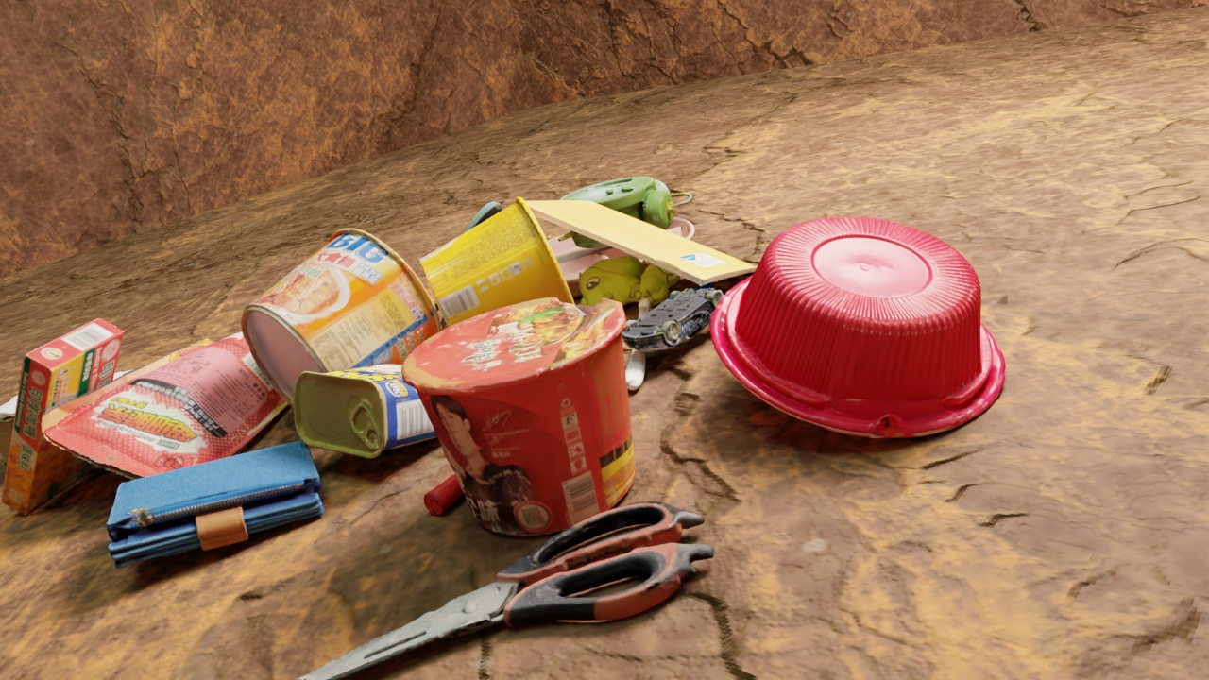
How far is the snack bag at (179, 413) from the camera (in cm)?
74.2
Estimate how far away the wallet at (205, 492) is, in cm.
60.8
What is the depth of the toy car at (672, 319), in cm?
72.1
